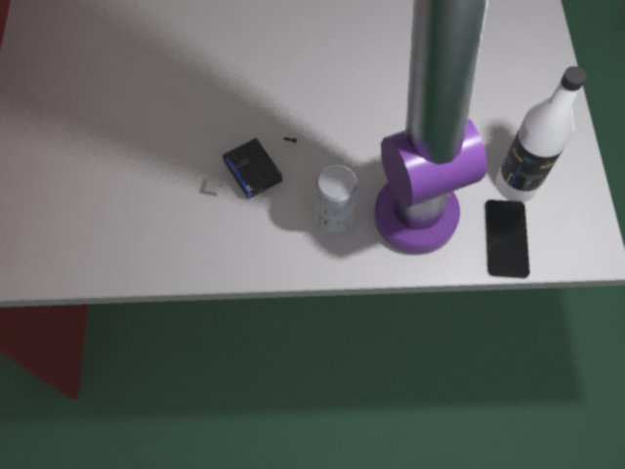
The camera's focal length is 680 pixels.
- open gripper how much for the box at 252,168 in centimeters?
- About 7.2 cm.
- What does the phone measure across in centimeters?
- About 6.8 cm.
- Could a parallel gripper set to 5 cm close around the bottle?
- No.
